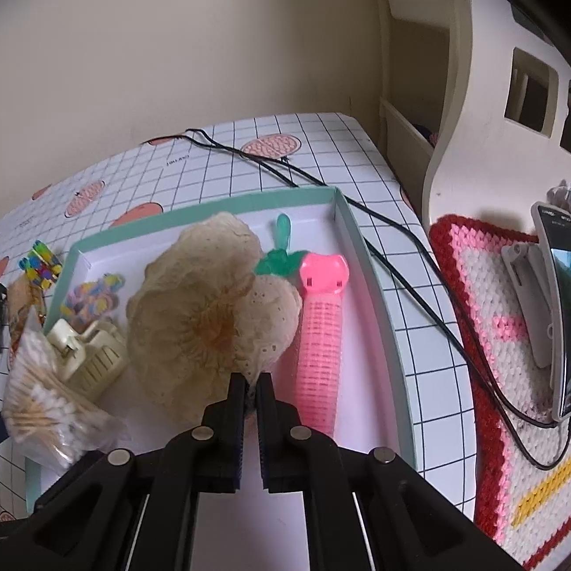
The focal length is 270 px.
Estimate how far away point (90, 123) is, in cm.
34.9
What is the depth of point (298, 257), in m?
0.165
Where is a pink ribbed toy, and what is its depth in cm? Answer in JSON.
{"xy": [323, 274], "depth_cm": 13.9}
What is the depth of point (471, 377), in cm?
12.2
